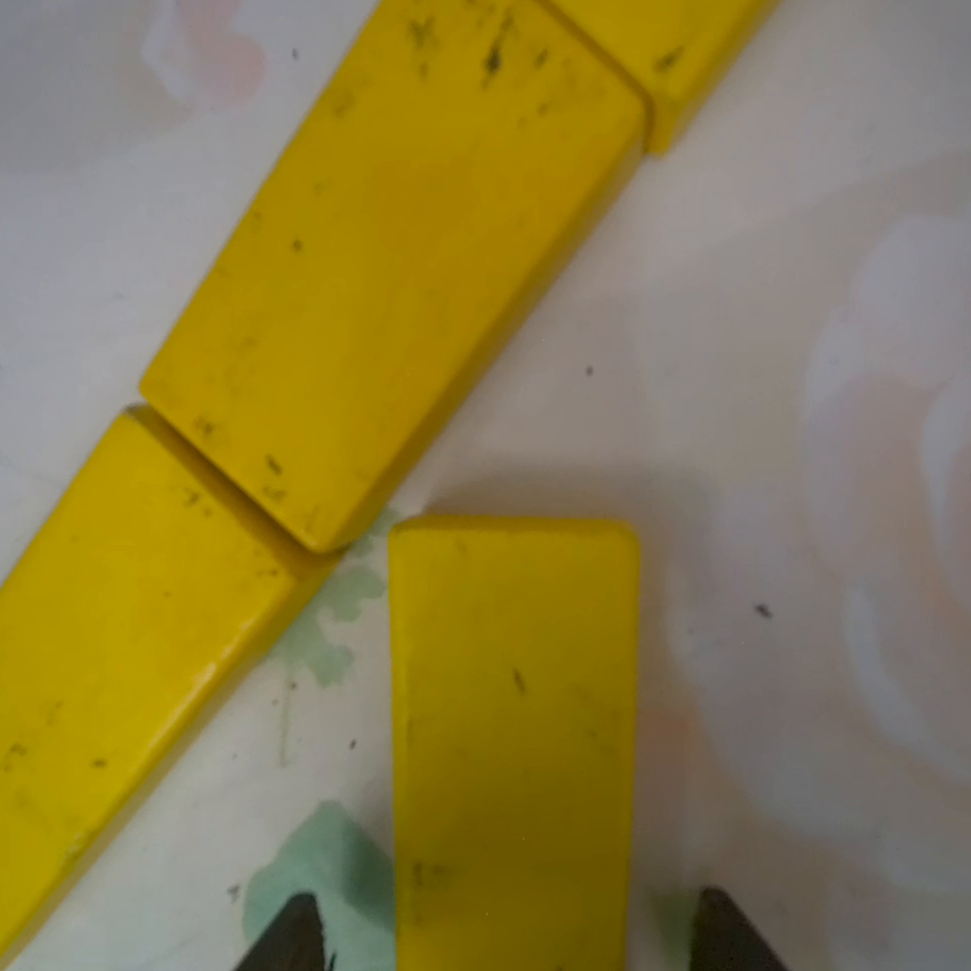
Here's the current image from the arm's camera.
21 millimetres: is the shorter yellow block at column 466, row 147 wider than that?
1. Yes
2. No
1
